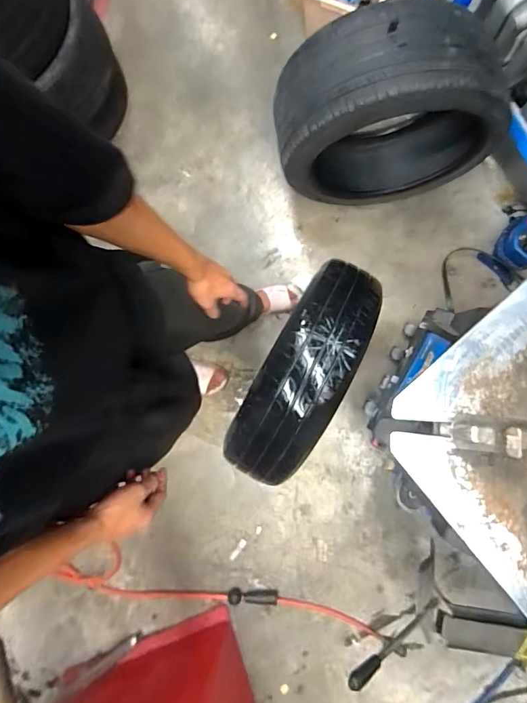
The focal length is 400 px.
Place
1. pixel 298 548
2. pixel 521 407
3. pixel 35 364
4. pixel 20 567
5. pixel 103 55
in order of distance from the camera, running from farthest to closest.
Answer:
pixel 298 548 → pixel 103 55 → pixel 521 407 → pixel 20 567 → pixel 35 364

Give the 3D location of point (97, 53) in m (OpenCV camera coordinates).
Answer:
(-0.494, -0.918, 1.143)

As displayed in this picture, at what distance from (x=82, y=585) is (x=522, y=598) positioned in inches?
51.69

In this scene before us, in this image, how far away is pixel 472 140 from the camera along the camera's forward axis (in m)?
1.159

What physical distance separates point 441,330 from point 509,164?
81.6 cm

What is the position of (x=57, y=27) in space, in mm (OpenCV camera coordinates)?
(-557, -904, 1036)

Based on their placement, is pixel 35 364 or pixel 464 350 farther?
pixel 464 350

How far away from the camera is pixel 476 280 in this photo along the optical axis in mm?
1362

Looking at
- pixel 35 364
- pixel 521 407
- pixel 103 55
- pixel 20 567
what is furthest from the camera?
pixel 103 55

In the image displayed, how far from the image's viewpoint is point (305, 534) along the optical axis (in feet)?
4.789

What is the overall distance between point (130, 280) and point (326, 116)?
0.593 m

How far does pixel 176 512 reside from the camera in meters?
1.514

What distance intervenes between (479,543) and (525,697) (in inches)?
44.80

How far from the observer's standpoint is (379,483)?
4.614ft

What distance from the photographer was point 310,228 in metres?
1.446

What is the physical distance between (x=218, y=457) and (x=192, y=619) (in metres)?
0.484

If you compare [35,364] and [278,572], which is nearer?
[35,364]

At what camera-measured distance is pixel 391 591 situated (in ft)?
4.660

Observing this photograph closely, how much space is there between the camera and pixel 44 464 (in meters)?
0.389

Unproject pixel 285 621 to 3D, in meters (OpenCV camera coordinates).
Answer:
(0.101, 0.813, 1.479)

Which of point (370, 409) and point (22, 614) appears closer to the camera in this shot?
point (370, 409)

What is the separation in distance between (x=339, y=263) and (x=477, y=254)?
27.99 inches

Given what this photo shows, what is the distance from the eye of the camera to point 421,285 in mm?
1431
